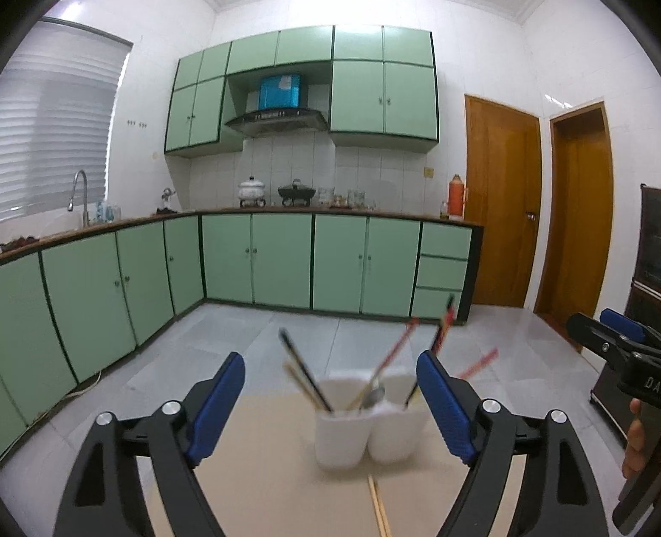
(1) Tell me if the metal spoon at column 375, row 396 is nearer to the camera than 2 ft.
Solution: yes
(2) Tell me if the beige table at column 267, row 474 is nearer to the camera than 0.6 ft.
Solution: no
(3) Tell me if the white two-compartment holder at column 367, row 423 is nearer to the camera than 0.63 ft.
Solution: no
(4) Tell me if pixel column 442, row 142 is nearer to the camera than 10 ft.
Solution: yes
